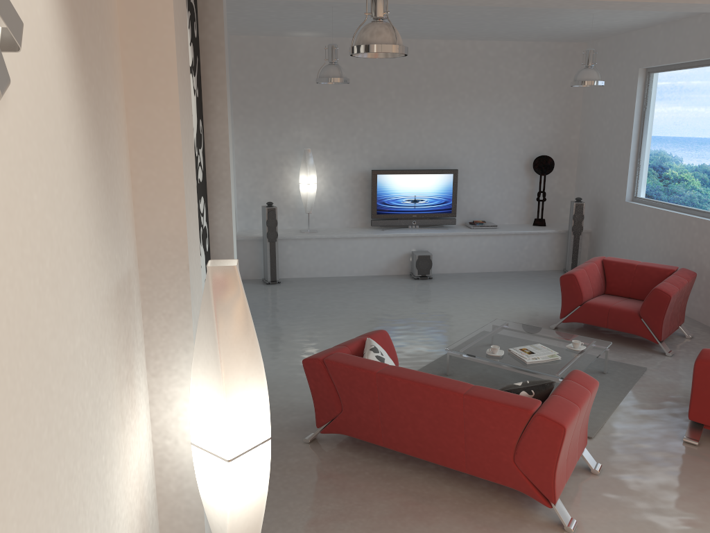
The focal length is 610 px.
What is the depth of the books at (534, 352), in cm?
541.4
